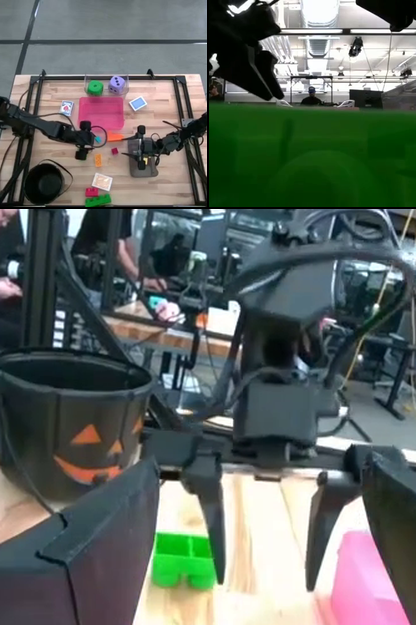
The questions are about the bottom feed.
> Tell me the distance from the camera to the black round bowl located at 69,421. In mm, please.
385
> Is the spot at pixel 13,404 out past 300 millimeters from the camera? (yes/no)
yes
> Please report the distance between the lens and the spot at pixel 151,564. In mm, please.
366
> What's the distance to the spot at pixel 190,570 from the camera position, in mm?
348
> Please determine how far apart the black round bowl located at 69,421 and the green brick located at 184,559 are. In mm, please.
165
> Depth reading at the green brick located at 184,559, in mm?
344
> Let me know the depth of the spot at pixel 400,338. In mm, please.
4317
